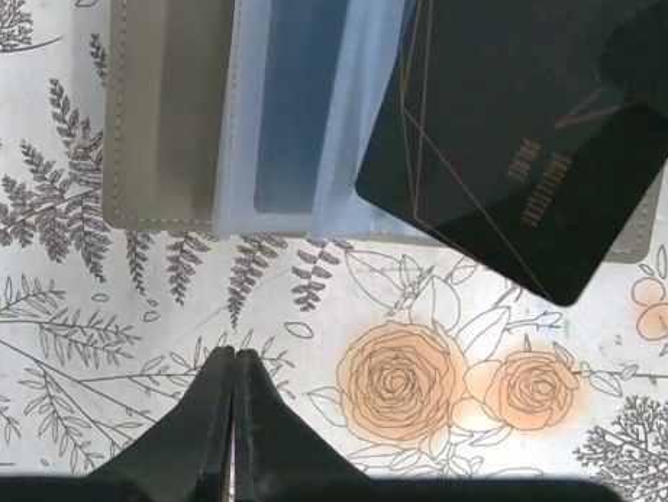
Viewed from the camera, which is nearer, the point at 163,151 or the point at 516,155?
the point at 516,155

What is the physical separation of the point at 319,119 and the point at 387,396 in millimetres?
95

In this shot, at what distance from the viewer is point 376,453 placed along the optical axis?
0.199 m

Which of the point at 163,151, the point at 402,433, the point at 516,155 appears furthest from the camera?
the point at 402,433

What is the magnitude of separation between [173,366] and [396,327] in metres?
0.071

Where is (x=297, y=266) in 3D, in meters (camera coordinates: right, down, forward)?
(-0.011, 0.005, 0.190)

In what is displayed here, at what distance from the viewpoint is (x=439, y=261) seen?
19.4 cm

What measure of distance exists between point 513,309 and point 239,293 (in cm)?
8.4

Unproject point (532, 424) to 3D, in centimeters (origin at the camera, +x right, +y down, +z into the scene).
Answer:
(6.2, 5.5, 20.3)

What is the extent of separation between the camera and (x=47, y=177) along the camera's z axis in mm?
180

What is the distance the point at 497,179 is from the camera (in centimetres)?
12.8

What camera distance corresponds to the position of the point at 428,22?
0.418ft

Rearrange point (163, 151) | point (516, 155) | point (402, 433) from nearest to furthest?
point (516, 155), point (163, 151), point (402, 433)

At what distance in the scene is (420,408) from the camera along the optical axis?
0.653 feet

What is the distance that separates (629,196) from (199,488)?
0.090 m

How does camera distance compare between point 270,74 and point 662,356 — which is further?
point 662,356

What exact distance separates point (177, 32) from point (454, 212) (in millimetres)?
97

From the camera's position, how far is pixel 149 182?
180 mm

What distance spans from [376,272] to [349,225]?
0.048 m

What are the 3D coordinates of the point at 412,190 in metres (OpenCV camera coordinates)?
(0.016, -0.013, 0.137)

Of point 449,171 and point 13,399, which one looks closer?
point 449,171

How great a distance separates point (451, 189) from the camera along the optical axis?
133mm

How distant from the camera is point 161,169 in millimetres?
179
